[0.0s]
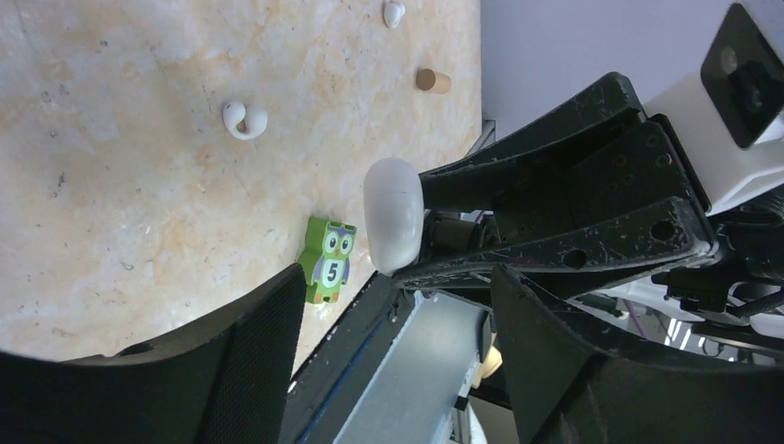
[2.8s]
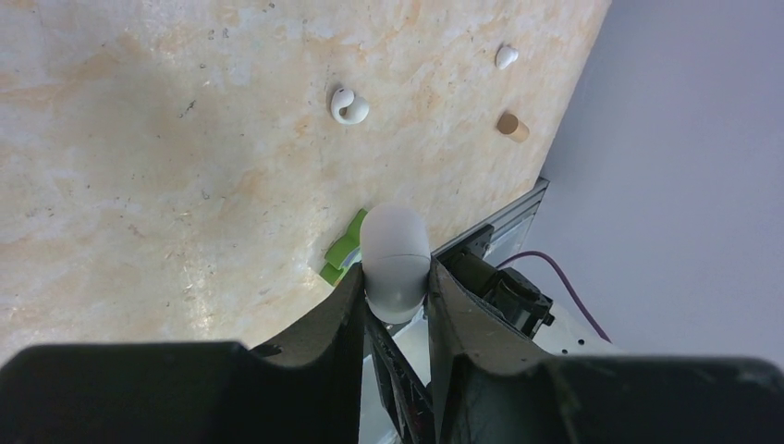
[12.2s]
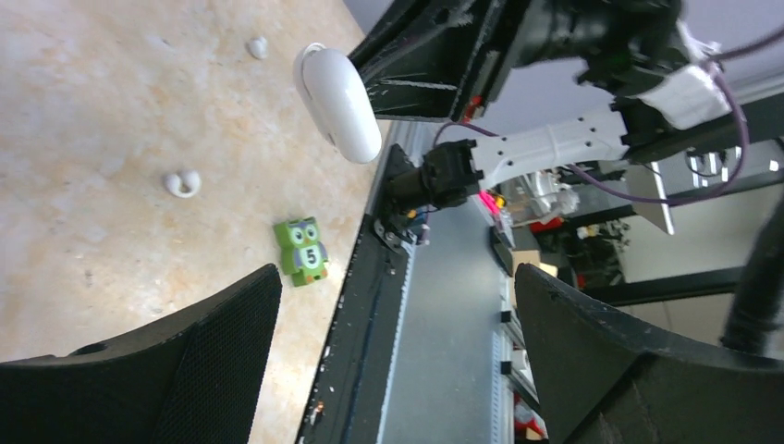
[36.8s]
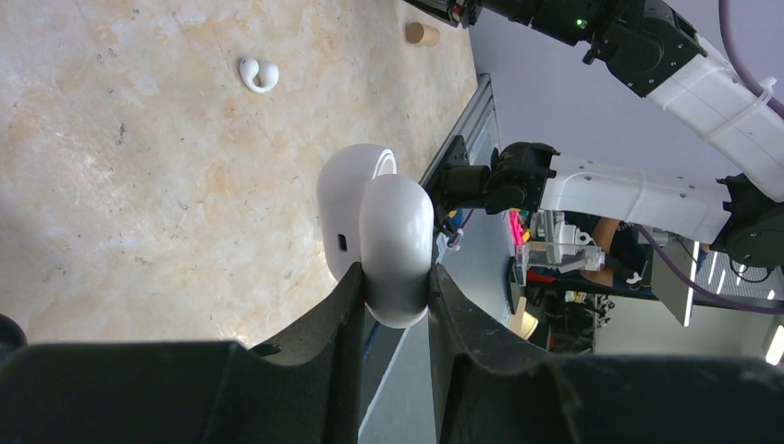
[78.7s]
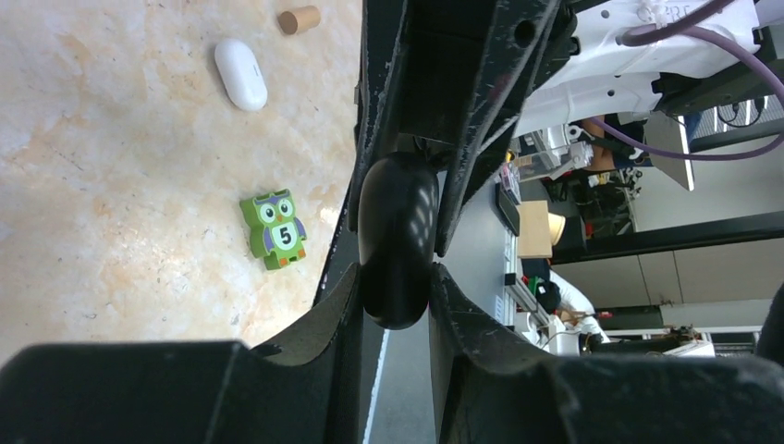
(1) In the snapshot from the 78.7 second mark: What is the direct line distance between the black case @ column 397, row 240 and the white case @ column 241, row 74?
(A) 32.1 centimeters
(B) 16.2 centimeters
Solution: (A) 32.1 centimeters
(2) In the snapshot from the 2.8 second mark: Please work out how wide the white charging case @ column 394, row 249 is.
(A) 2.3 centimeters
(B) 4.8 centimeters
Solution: (A) 2.3 centimeters
